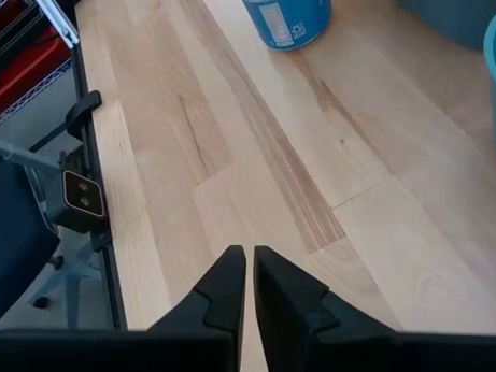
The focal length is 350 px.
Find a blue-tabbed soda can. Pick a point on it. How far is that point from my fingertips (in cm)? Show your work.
Where the fingertips would meet: pixel (249, 255), depth ~ 10.9 cm
Blue-tabbed soda can: pixel (292, 20), depth ~ 28.8 cm
Ahead = object depth - fingertip depth = 28.8 - 10.9 = 17.9 cm
Right of the fingertips ~ 5.3 cm
Down from the fingertips ~ -16.3 cm
Distance = sqrt(ahead**2 + right**2 + down**2) = sqrt(17.9**2 + 5.3**2 + (-16.3)**2) = 24.8 cm
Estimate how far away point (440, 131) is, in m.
0.22
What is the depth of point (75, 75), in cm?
49.1
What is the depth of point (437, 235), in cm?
20.2
